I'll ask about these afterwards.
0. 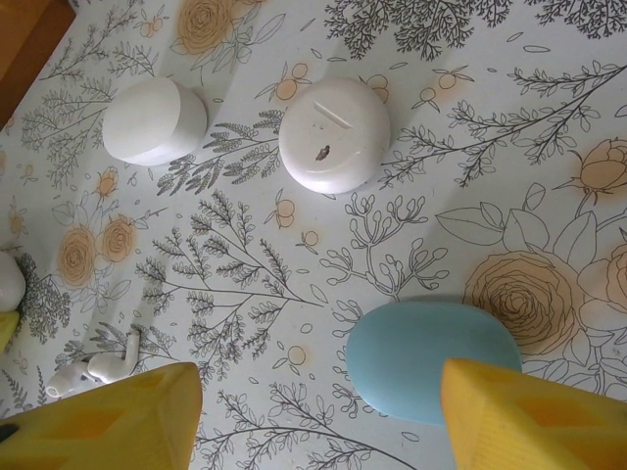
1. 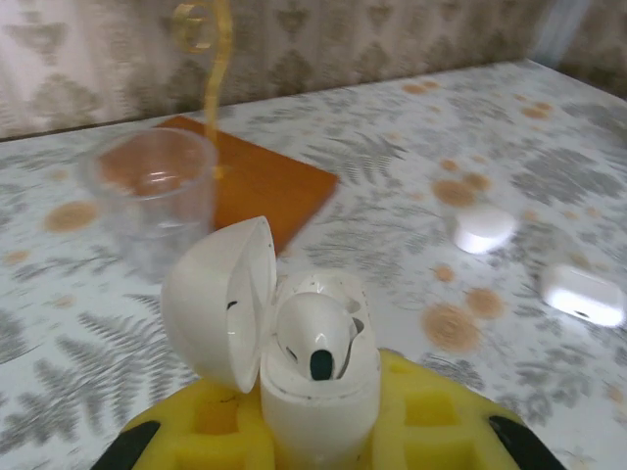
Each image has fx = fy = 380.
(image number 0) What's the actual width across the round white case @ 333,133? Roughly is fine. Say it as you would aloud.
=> Five centimetres
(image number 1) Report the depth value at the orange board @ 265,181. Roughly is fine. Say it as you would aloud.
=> Thirty-six centimetres
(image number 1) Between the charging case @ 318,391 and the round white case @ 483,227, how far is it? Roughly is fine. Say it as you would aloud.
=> Thirty-one centimetres
